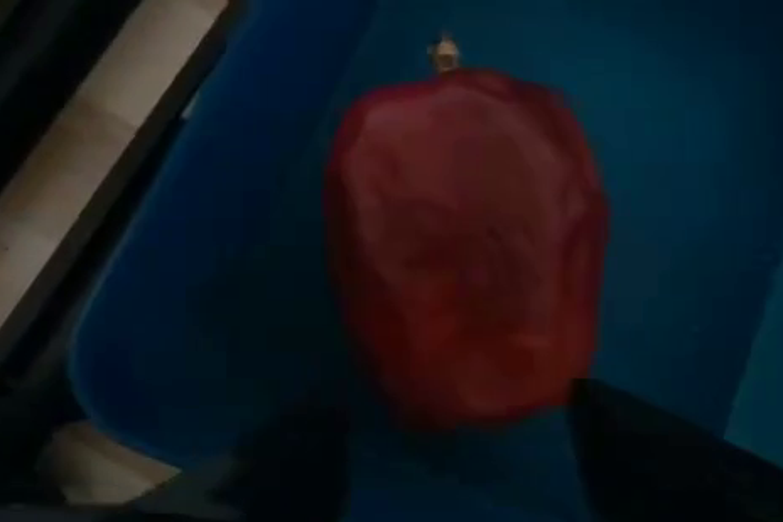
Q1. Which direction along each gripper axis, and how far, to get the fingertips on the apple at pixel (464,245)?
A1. Left: 0.1 centimeters, then up: 3.1 centimeters, then forward: 0.7 centimeters.

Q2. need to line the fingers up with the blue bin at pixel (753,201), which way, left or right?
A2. Right.

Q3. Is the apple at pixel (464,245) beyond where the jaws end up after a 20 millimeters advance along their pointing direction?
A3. No.

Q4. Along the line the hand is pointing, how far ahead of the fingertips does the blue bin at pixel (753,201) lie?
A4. 9.4 centimeters.

